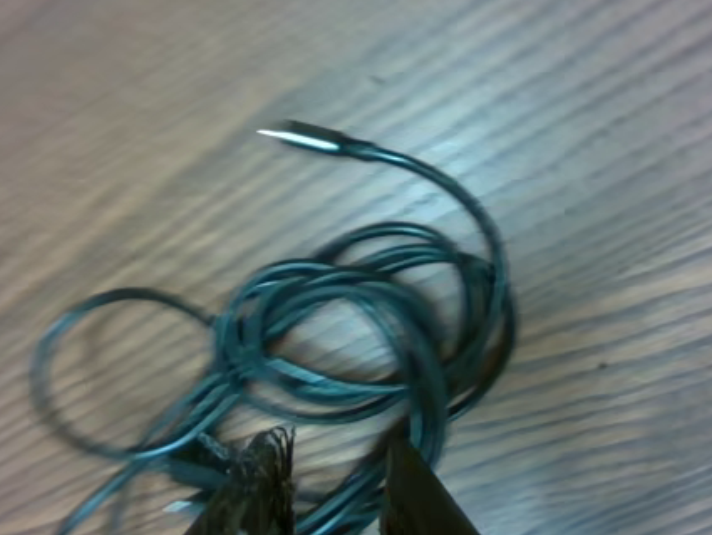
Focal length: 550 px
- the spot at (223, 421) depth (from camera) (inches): 9
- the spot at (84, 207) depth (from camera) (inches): 10
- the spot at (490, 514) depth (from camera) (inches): 8
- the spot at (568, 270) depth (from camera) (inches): 8
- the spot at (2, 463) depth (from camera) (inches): 10
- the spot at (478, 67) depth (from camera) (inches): 8
